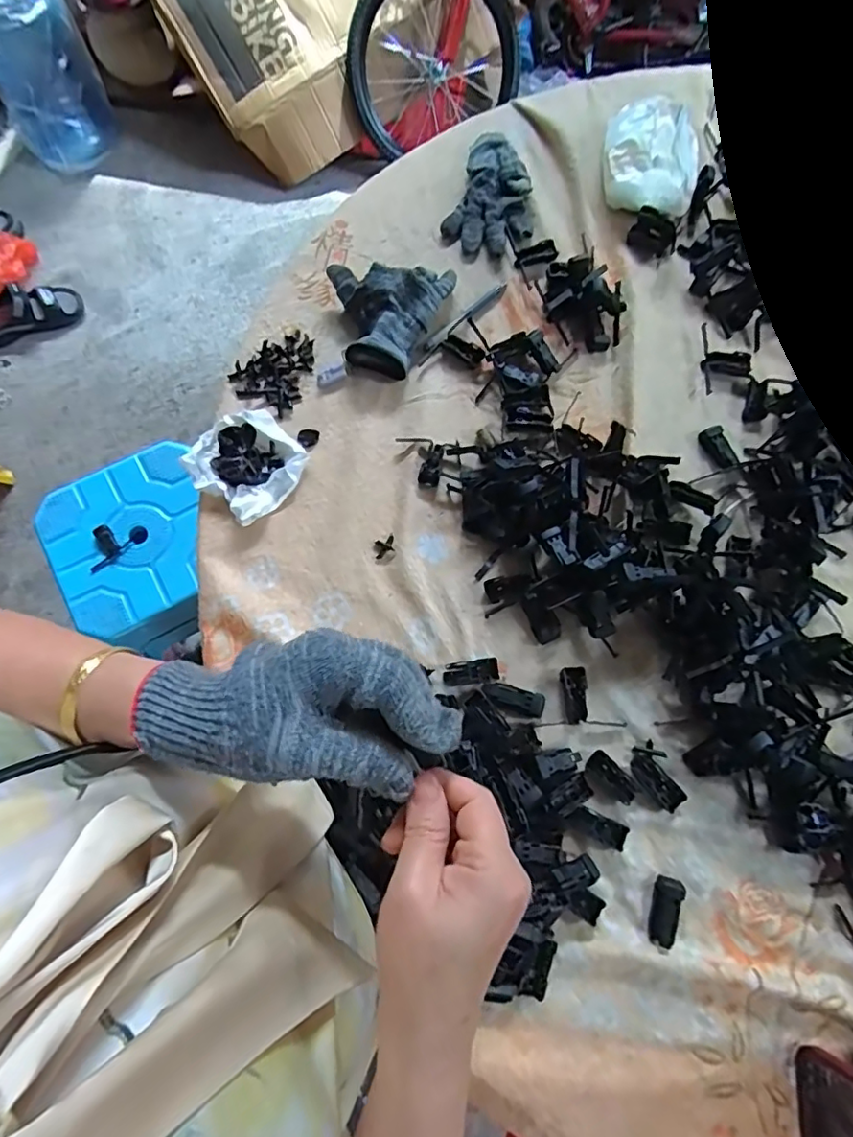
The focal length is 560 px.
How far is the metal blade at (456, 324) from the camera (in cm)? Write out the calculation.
Endpoints: (420, 355), (506, 285)
Physical size ≈ 11.8 cm
Apparent size = sqrt((506 - 420)^2 + (355 - 285)^2) = 111 px
Depth = focal length * physical size / apparent size = 560 * 11.8 / 111 = 59.5 cm
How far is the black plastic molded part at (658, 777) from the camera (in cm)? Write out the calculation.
Endpoints: (636, 745), (671, 814)
Physical size ≈ 6.4 cm
Apparent size = sqrt((671 - 636)^2 + (814 - 745)^2) = 77 px
Depth = focal length * physical size / apparent size = 560 * 6.4 / 77 = 46.5 cm
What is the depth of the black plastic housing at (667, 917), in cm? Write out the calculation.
Endpoints: (672, 878), (656, 946)
Physical size ≈ 5.5 cm
Apparent size = sqrt((672 - 656)^2 + (946 - 878)^2) = 70 px
Depth = focal length * physical size / apparent size = 560 * 5.5 / 70 = 44.0 cm
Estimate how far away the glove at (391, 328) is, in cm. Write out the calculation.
Endpoints: (327, 275), (455, 275)
Physical size ≈ 13.3 cm
Apparent size = 455 - 327 = 128 px
Depth = focal length * physical size / apparent size = 560 * 13.3 / 128 = 58.2 cm
